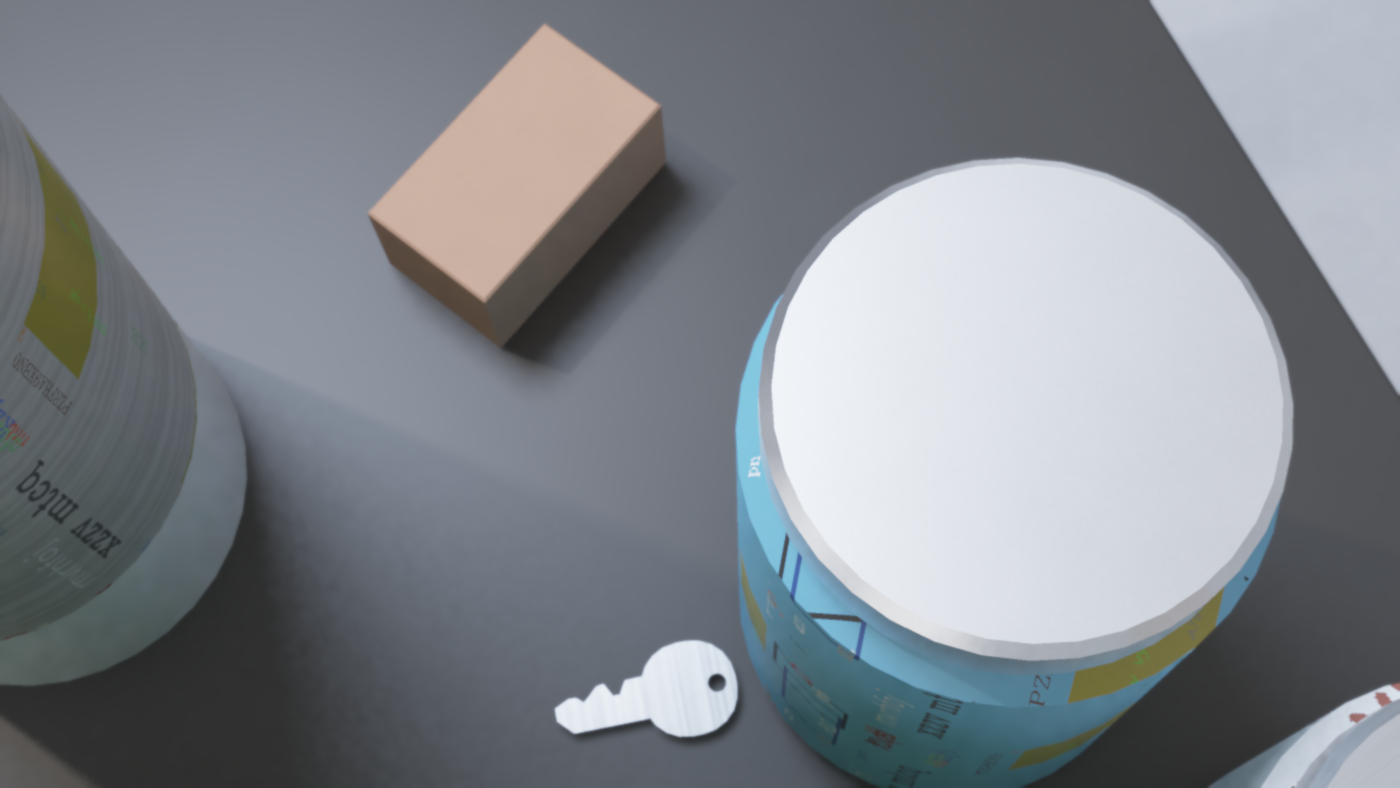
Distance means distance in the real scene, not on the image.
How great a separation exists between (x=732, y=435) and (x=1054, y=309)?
14.2cm

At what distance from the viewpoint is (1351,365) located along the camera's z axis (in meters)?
0.416

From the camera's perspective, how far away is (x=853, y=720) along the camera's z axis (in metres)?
0.330

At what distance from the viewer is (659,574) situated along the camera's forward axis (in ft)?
1.326

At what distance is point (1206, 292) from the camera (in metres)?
0.281

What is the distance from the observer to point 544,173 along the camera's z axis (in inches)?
15.97

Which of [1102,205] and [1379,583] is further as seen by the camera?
[1379,583]

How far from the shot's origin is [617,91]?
1.351ft

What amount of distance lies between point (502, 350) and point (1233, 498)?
0.642 ft

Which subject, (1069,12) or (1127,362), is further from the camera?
(1069,12)

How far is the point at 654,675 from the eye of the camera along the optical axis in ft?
1.290

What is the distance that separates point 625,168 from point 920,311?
14.9cm

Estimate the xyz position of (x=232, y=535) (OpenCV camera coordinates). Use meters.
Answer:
(-0.102, 0.031, 0.408)

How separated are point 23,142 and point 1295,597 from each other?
0.880 feet

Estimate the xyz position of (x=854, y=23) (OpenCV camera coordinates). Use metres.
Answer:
(0.037, -0.088, 0.448)

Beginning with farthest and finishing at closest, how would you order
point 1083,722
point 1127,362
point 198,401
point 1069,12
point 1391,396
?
point 1069,12
point 1391,396
point 198,401
point 1083,722
point 1127,362

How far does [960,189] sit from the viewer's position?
0.945ft
